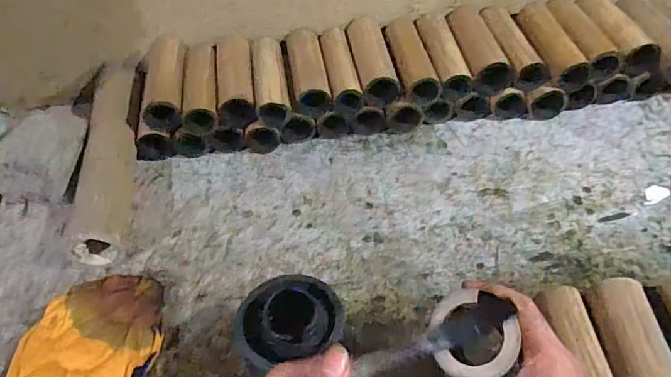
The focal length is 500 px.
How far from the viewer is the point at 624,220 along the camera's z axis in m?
0.643

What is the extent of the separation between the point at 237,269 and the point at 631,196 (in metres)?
0.530

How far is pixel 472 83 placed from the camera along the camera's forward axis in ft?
2.436

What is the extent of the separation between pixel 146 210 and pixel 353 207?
297mm

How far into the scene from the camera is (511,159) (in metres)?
0.726

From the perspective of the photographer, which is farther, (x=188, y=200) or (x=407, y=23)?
(x=407, y=23)

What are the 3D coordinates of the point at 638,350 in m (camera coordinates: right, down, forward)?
(0.289, 0.155, 0.475)

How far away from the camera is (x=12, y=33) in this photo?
2.623 feet

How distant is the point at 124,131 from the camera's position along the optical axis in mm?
750

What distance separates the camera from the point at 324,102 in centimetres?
74.5

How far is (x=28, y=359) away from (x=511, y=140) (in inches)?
27.02

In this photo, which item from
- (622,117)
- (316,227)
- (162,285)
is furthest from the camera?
(622,117)

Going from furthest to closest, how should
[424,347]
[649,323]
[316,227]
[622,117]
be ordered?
[622,117] → [316,227] → [649,323] → [424,347]

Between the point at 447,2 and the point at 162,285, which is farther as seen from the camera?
the point at 447,2

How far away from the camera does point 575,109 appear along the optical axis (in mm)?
787

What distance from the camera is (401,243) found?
0.644 m

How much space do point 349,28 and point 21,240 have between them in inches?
23.21

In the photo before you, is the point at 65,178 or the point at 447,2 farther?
the point at 447,2

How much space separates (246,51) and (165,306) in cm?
42.7

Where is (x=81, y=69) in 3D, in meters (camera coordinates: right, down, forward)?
(-0.449, -0.211, 0.882)

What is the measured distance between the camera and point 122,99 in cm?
79.1

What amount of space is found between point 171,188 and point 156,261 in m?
0.133

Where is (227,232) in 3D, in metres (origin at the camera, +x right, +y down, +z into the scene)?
(-0.147, 0.059, 0.677)
